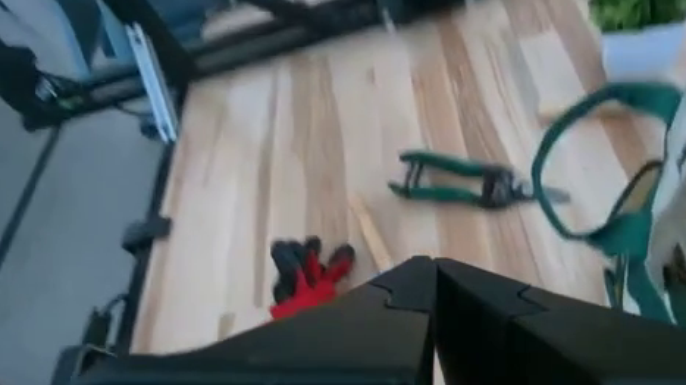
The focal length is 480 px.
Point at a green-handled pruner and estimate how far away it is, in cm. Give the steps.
Location: (507, 188)
Opposite edges: (405, 173), (532, 189)
Size in the image = √((532 − 405)² + (189 − 173)²) = 128 px
Physical size ≈ 12.5 cm
Depth = focal length × physical size ÷ size in the image = 480 × 12.5 ÷ 128 = 46.9 cm
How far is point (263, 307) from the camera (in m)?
0.452
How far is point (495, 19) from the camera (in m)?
0.592
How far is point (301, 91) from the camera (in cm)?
61.7
